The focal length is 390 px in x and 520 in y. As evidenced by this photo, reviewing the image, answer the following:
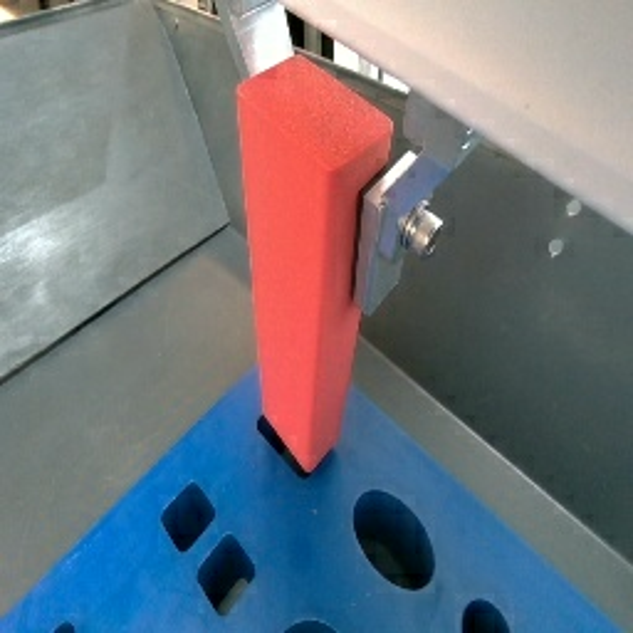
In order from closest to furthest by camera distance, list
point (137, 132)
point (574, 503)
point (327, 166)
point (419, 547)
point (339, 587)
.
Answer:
point (327, 166) → point (339, 587) → point (419, 547) → point (574, 503) → point (137, 132)

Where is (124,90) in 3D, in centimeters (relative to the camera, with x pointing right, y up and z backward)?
(-19.0, 17.4, -39.3)

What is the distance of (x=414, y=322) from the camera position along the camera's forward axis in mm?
305

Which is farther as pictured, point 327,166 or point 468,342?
point 468,342

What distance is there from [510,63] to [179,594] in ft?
0.670

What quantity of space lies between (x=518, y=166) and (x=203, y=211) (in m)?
0.307

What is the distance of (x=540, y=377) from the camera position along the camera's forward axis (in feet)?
0.822

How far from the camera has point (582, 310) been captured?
22.7 centimetres

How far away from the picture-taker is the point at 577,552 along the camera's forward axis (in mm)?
241

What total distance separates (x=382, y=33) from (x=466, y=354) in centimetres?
23.5

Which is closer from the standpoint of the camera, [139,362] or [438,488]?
[438,488]

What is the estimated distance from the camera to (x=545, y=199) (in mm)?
227

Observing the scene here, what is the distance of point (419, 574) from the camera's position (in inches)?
8.43

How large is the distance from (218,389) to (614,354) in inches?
10.54

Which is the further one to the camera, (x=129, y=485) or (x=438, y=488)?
(x=129, y=485)

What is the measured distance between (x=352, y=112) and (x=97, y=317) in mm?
330

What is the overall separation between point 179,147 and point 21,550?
30.5 centimetres

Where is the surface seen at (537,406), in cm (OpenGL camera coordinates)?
(15.2, -4.5, -25.5)

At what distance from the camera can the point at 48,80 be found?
361 mm

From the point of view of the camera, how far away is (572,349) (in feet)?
0.770

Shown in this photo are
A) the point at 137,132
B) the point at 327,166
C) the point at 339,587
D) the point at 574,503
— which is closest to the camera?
the point at 327,166

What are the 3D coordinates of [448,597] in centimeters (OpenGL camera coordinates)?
(6.7, -10.1, -18.3)

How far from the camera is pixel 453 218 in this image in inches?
10.45
